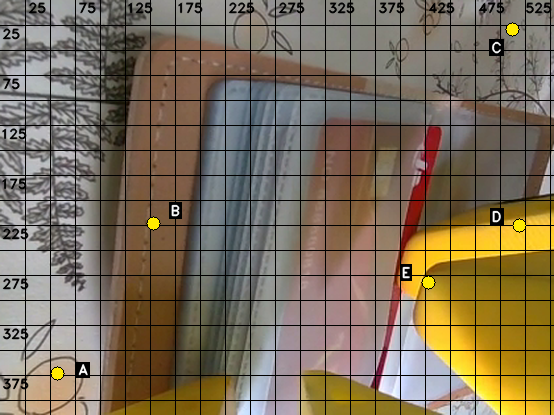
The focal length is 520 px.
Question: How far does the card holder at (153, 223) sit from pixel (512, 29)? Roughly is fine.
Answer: Looks like 15 centimeters.

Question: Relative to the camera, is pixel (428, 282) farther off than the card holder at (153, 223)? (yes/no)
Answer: yes

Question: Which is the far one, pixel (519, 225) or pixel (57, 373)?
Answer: I think pixel (519, 225).

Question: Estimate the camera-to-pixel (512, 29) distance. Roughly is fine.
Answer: Estimated at 18 centimeters.

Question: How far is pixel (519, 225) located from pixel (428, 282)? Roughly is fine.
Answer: I get 4 centimeters.

